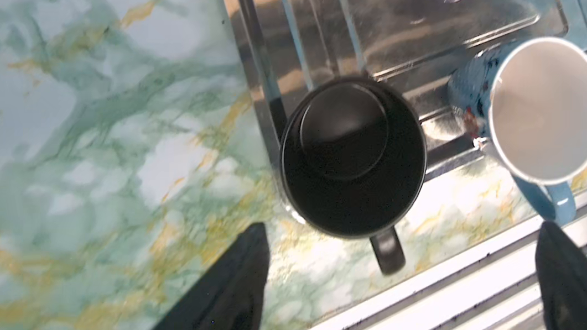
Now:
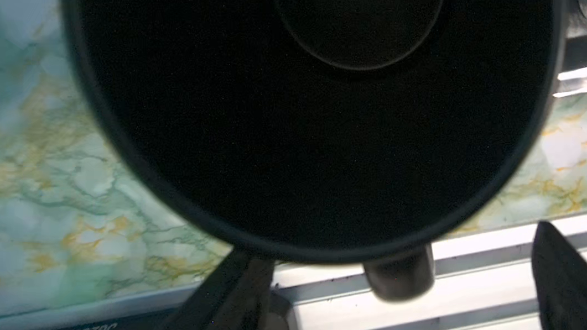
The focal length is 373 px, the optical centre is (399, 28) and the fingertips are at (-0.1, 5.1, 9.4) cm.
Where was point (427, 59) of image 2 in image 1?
[385, 164]
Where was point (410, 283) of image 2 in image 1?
[394, 265]
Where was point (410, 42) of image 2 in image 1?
[372, 162]
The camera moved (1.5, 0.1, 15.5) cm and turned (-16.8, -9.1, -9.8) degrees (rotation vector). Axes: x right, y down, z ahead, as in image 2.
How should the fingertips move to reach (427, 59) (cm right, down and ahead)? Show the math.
Match in image 1: (385, 164)
Lens distortion: small
Without the rotation = (385, 164) rotated by (16.8, 9.1, 9.8) degrees = (431, 50)
Disparity in y = 50 − 59 = -9 px, too small to triangulate
Depth by eye ≈ 14.1 cm
Right of the camera = (x − centre x) × depth ÷ focal length = (427 − 399) × 14.1 ÷ 373 = 1.1 cm
Down from the camera = (y − centre y) × depth ÷ focal length = (59 − 28) × 14.1 ÷ 373 = 1.2 cm
Offset = (right, down, depth) − fingertips = (1.1, 1.2, 14.1) − (-0.1, 5.1, 9.4) = (1.2, -3.9, 4.7) cm
Between the fingers? no
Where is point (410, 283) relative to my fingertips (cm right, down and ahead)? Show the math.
Match in image 1: (394, 265)
Lens distortion: small, but non-square pixels can throw off triangulation
Depth by eye ≈ 9.3 cm
Right of the camera ≈ 0.3 cm
Down from the camera ≈ 6.0 cm
Offset = (right, down, depth) − fingertips = (0.3, 6.0, 9.3) − (-0.1, 5.1, 9.4) = (0.4, 0.9, -0.1) cm
Between the fingers? yes
